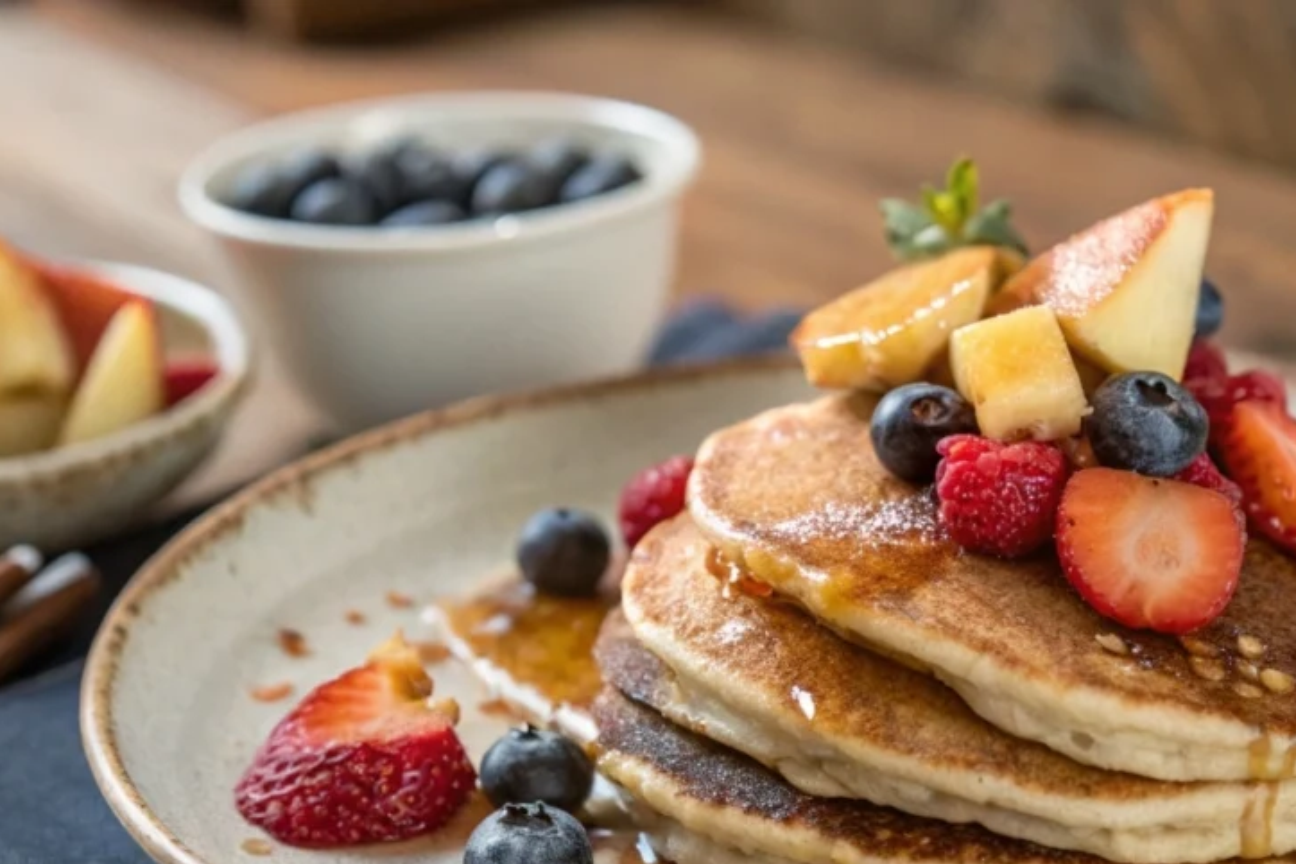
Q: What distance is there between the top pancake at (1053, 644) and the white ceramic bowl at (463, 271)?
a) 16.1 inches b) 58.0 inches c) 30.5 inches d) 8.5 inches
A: d
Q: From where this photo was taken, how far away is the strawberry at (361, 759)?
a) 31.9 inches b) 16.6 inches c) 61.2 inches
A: b
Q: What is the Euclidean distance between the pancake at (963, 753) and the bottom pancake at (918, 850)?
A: 0.6 inches
